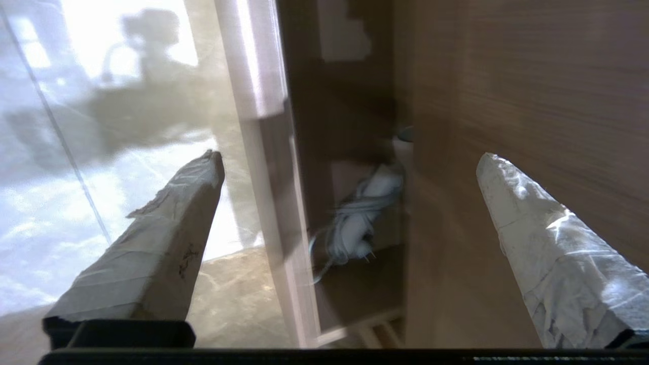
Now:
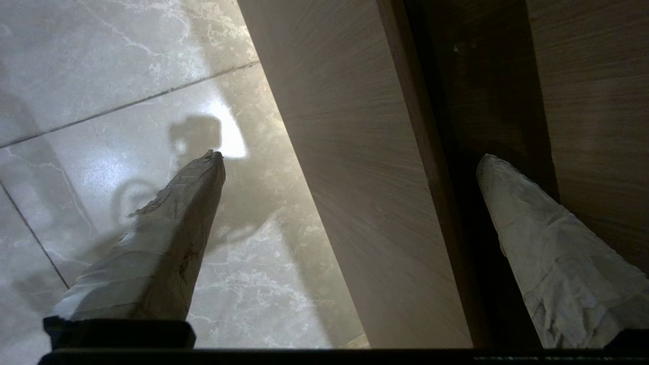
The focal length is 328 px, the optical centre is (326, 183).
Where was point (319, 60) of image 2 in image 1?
out of view
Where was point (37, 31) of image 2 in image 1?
out of view
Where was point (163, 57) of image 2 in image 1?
out of view
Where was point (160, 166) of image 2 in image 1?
[154, 37]
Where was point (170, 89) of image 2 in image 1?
out of view
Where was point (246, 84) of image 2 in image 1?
out of view
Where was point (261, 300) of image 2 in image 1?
[225, 182]
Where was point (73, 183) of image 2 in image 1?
[65, 31]
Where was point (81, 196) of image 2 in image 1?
[72, 46]
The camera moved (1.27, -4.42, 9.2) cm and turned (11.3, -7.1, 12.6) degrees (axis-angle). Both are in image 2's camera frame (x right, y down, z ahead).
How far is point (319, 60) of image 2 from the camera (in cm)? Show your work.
In image 1: out of view, so can't triangulate
Depth ≈ 18.5 cm
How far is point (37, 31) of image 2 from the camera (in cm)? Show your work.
In image 1: out of view, so can't triangulate
Depth ≈ 45.5 cm
